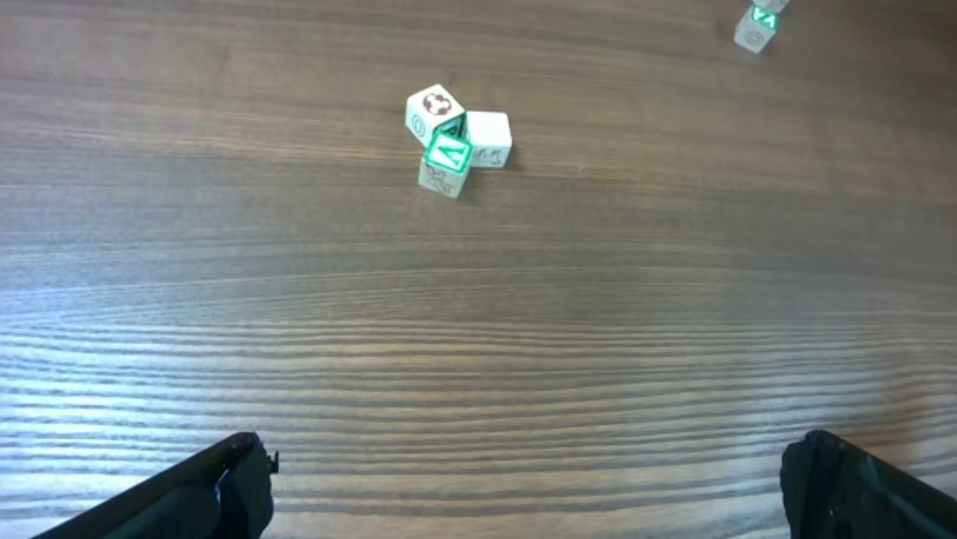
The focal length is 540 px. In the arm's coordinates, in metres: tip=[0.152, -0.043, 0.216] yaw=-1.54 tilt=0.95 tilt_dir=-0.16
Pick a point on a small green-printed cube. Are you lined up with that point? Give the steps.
Small green-printed cube: at (450, 151)
Spot straight below the gripper: (423, 518)
Offset right in the picture ~ -0.006 m, ignoring height (the point only appears right of the landing spot because of the viewpoint)
Offset up in the picture ~ 0.229 m
Picture right, in the arm's axes = (cos(yaw), sin(yaw)) = (cos(-1.54), sin(-1.54)) = (0.031, -1.000)
Picture up, in the arm's axes = (-sin(yaw), cos(yaw)) = (1.000, 0.031)
Move = offset right * picture right + offset up * picture up = -0.006 * (0.031, -1.000) + 0.229 * (1.000, 0.031) = (0.229, 0.013) m
New position = tip + move = (0.152, -0.043) + (0.229, 0.013) = (0.381, -0.030) m
Distance to move = sqrt(0.229**2 + 0.013**2) = 0.229 m
Lined up (within 0.02 m)? 0.229 >= 0.02, so no
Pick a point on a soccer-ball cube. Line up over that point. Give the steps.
Soccer-ball cube: at (435, 110)
Spot straight below the gripper: (423, 518)
Offset right in the picture ~ -0.019 m, ignoring height (the point only appears right of the landing spot because of the viewpoint)
Offset up in the picture ~ 0.263 m
Picture right, in the arm's axes = (cos(yaw), sin(yaw)) = (cos(-1.54), sin(-1.54)) = (0.031, -1.000)
Picture up, in the arm's axes = (-sin(yaw), cos(yaw)) = (1.000, 0.031)
Move = offset right * picture right + offset up * picture up = -0.019 * (0.031, -1.000) + 0.263 * (1.000, 0.031) = (0.262, 0.027) m
New position = tip + move = (0.152, -0.043) + (0.262, 0.027) = (0.414, -0.016) m
Distance to move = sqrt(0.262**2 + 0.027**2) = 0.263 m
Lined up before moving (within 0.02 m)? 0.263 >= 0.02, so no
